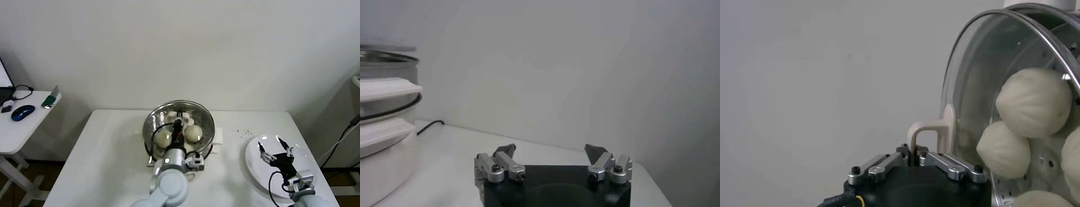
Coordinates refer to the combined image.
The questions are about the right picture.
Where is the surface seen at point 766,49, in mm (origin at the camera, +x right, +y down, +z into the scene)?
(-376, -155, 510)

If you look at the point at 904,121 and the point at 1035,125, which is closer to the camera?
the point at 1035,125

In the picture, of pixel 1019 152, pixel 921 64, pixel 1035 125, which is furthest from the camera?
pixel 921 64

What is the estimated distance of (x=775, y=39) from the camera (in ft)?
1.665

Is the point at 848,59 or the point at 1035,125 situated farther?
the point at 848,59

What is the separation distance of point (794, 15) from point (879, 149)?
436mm

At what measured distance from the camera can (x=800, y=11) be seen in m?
0.501

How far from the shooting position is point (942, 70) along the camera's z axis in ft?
1.628

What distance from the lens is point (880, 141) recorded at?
1.668 ft

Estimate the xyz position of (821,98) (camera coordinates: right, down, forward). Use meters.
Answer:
(-0.223, -0.018, 0.511)

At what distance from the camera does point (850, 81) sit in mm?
505

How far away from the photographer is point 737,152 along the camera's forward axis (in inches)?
20.71

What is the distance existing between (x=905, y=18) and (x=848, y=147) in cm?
38.2

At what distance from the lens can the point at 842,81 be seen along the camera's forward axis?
1.661 feet

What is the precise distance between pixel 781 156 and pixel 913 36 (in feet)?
1.641

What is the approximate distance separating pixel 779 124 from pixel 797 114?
0.205 ft

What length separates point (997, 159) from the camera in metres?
0.242
